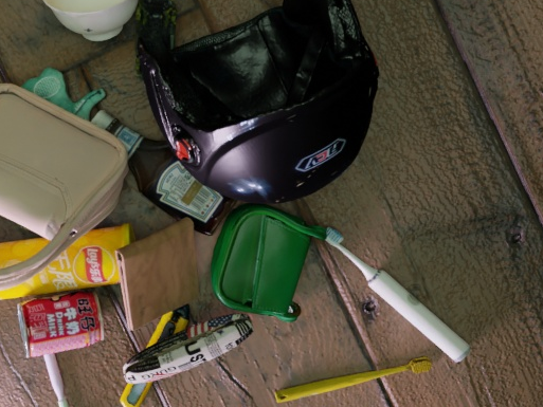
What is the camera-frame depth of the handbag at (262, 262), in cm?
114.3
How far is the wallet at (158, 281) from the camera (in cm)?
112.8
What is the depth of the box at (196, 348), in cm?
113.6
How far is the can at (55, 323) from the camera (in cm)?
115.0
